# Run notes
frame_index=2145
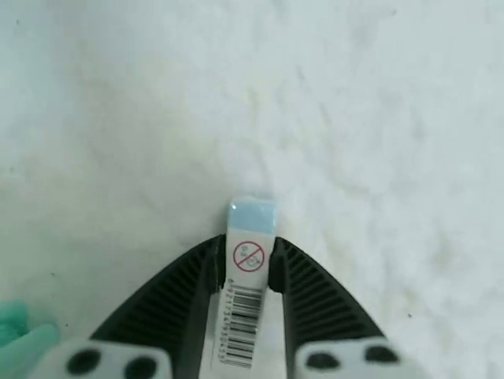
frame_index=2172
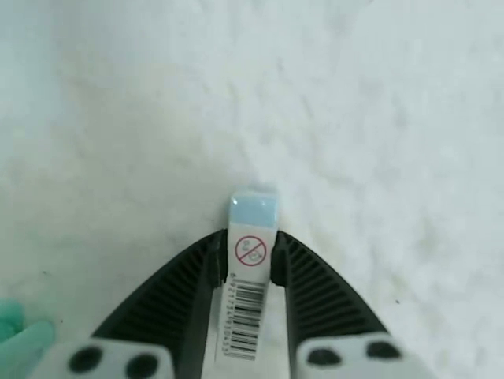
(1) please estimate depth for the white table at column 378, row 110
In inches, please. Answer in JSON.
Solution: {"answer_in": 5}
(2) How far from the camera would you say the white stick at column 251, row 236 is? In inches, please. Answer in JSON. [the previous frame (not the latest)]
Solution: {"answer_in": 5}
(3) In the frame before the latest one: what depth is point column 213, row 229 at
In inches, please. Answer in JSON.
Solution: {"answer_in": 6}
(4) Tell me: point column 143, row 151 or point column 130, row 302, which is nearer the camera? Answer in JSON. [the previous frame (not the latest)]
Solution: {"answer": "point column 130, row 302"}
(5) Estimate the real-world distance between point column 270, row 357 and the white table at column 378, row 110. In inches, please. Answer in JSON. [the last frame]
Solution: {"answer_in": 4}
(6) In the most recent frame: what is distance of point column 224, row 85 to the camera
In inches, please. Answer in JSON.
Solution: {"answer_in": 5}
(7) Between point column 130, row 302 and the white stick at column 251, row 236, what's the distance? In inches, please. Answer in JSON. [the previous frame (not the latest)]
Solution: {"answer_in": 2}
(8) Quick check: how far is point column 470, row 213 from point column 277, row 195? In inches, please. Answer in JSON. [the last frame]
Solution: {"answer_in": 3}
